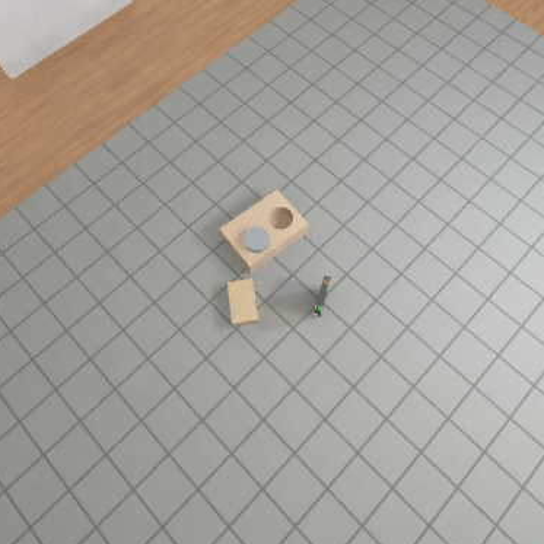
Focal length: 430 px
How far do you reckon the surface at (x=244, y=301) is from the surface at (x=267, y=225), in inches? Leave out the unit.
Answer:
4.5
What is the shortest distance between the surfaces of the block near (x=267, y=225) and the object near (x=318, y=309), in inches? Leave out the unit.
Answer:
3.2
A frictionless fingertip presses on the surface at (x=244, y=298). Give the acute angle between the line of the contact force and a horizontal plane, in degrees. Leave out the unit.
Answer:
90
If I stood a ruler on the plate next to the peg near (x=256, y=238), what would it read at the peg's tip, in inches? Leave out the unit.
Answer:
0.3
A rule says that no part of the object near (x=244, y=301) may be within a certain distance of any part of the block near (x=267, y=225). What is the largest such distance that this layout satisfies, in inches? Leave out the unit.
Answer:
0.5
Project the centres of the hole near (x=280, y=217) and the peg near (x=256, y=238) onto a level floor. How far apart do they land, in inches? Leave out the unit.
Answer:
1.9
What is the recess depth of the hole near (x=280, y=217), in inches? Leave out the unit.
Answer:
0.8
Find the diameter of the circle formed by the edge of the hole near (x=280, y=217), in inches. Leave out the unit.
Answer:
1.4
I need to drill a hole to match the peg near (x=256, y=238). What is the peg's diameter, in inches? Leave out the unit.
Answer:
1.4
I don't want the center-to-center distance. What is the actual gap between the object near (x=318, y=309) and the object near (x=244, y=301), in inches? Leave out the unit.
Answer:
3.0
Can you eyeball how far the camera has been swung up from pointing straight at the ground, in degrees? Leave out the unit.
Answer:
20
